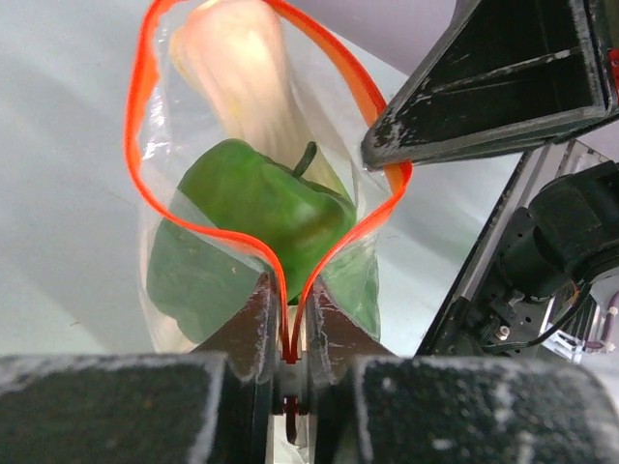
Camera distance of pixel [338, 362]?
74mm from the camera.
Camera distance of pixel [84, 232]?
375mm from the camera.
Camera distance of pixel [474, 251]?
470mm from the camera.
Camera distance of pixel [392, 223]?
465mm from the camera.
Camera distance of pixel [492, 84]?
149mm from the camera.
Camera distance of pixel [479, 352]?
399mm from the camera.
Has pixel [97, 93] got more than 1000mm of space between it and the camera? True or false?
false
